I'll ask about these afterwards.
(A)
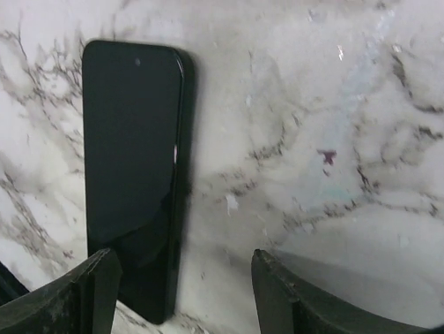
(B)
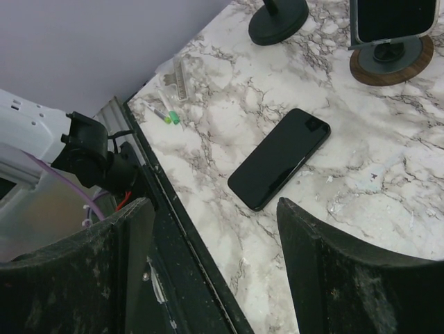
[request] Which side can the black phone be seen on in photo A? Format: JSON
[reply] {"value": "left"}
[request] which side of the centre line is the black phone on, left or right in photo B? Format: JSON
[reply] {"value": "right"}
